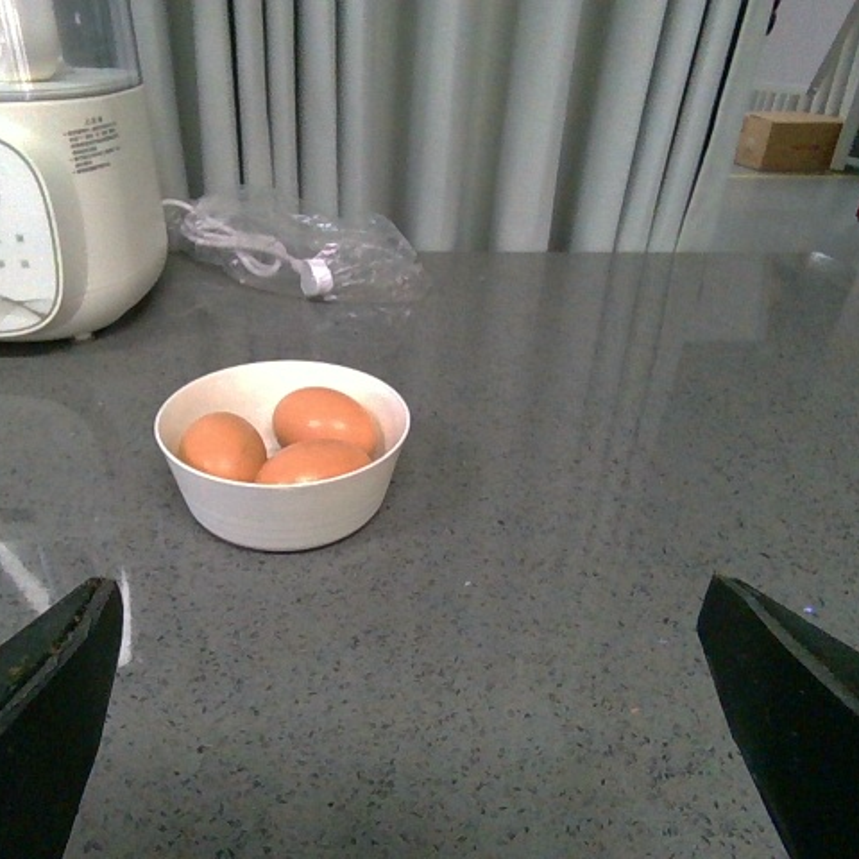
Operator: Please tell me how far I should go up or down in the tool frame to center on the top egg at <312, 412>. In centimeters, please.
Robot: You'd move 10 cm down.
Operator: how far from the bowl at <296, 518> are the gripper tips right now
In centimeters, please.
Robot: Distance is 20 cm.
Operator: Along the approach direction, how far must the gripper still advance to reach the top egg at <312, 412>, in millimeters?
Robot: The top egg at <312, 412>: 236 mm.
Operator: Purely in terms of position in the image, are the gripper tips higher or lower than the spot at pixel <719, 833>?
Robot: The gripper tips are higher in the image.
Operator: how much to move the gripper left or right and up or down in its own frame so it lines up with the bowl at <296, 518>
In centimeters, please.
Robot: It's 3 cm left and 11 cm down in the gripper's frame.
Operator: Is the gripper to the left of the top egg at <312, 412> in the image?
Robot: No.
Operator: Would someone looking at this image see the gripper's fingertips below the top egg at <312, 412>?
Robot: Yes.
